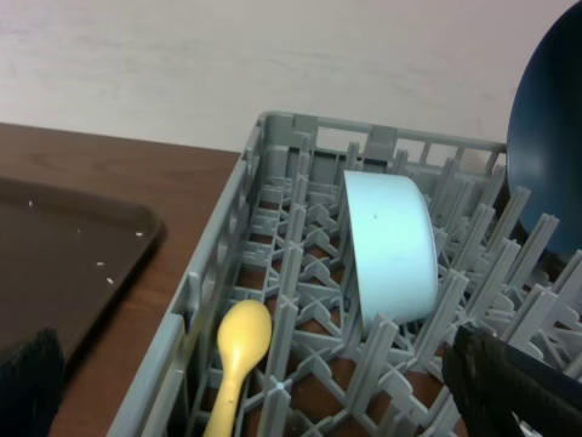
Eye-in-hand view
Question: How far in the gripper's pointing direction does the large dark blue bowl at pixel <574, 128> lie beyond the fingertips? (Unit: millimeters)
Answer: 289 millimeters

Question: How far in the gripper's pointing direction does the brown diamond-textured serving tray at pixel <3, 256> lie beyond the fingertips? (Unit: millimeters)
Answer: 234 millimeters

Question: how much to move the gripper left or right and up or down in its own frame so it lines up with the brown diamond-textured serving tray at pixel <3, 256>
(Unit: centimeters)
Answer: Left: 22.5 centimeters and down: 10.9 centimeters

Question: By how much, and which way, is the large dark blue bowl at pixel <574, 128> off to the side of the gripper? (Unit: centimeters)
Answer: Right: 29.6 centimeters

